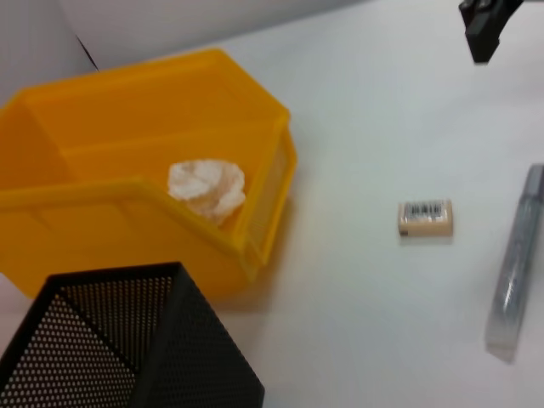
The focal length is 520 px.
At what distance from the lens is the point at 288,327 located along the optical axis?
1.021 ft

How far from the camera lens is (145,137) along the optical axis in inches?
16.20

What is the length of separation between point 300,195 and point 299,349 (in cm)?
13.6

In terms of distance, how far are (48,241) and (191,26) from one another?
0.462m

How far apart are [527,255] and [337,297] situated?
0.353ft

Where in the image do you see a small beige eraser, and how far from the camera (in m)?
(425,218), 0.325 m

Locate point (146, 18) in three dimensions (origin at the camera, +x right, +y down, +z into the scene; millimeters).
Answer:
(-161, -253, 701)

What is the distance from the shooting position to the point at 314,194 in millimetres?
396

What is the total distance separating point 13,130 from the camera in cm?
40.3

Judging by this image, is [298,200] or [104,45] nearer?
[298,200]

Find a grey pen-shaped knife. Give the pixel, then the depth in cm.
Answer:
(516, 264), 28.0 cm

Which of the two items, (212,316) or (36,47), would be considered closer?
(212,316)

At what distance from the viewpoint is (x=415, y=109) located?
436mm

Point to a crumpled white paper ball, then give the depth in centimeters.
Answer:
(206, 189), 36.9 centimeters

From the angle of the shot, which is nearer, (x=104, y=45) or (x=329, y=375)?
(x=329, y=375)

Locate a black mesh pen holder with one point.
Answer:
(128, 348)

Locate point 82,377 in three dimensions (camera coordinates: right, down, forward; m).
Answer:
(-0.088, 0.083, 0.251)

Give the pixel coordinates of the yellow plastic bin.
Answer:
(103,213)

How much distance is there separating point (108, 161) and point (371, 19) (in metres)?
0.345

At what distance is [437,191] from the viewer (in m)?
0.356

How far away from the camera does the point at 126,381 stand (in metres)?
0.281

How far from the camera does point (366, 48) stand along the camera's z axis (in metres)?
0.546
